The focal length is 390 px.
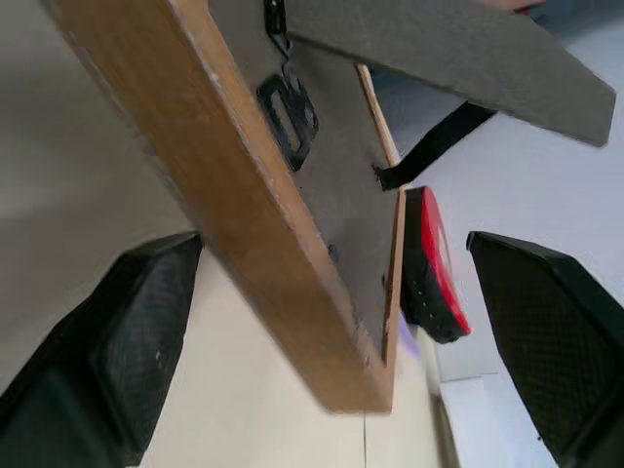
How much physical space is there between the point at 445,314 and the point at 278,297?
1.443 ft

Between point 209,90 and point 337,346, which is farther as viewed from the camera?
point 337,346

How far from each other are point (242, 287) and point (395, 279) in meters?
0.09

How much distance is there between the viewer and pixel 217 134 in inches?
2.92

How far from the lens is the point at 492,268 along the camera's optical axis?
9.1cm

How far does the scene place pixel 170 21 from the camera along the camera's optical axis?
0.214 feet

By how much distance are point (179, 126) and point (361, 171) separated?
0.10m

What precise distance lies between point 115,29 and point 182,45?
1.3 centimetres

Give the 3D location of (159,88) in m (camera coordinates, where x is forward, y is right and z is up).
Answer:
(0.072, -0.028, 0.027)

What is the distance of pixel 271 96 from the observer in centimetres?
9.3

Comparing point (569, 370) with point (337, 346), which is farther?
point (337, 346)

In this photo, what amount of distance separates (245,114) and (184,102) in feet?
0.04

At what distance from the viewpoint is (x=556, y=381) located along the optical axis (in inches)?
2.67

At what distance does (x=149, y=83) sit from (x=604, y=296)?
0.09 m

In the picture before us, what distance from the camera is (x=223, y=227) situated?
0.09 metres

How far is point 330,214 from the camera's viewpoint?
0.11 metres

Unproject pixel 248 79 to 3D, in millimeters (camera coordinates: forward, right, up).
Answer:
(83, -13, 33)

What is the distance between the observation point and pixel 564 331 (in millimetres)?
65

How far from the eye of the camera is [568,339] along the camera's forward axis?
0.210 ft

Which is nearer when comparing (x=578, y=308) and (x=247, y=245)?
(x=578, y=308)

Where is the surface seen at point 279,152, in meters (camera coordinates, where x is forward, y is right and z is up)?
(0.087, -0.006, 0.018)
